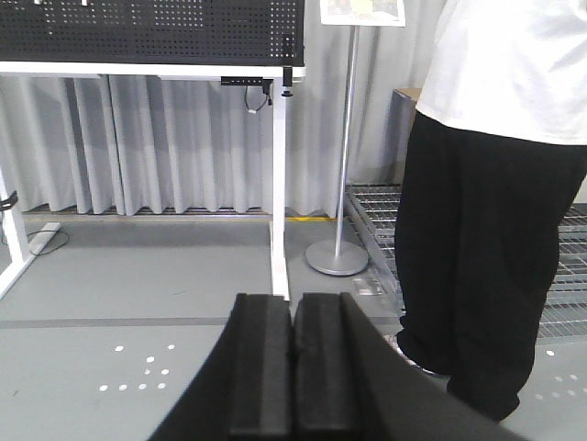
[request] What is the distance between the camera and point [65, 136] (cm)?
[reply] 214.9cm
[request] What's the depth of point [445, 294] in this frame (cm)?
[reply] 121.0cm
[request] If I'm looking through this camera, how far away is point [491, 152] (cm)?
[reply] 93.4cm
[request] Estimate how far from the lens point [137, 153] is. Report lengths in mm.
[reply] 2206mm
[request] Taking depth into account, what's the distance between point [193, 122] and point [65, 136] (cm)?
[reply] 59.7cm
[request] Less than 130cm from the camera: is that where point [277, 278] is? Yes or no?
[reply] no
